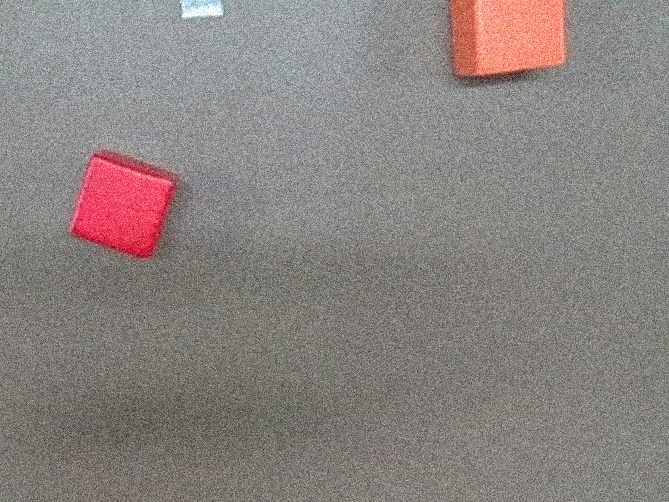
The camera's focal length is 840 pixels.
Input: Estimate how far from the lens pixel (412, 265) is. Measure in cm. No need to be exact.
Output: 55
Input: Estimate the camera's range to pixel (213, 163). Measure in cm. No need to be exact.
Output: 52
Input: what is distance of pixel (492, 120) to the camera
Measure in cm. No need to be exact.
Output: 54
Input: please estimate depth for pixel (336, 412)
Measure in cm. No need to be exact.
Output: 57
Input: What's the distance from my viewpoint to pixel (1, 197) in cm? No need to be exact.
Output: 51
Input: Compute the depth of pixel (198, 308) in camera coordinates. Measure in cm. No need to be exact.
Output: 54
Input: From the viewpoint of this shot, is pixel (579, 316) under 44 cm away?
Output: no
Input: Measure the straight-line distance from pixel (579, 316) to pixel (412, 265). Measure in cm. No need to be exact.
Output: 12
